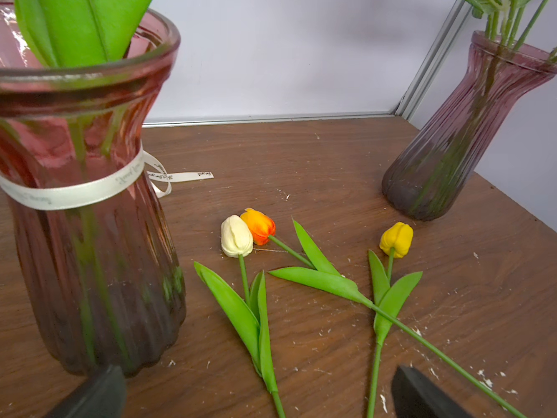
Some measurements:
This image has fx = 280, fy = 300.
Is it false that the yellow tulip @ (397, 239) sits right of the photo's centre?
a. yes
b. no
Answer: b. no
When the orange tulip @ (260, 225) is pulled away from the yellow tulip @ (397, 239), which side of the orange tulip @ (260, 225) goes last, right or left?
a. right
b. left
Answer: a. right
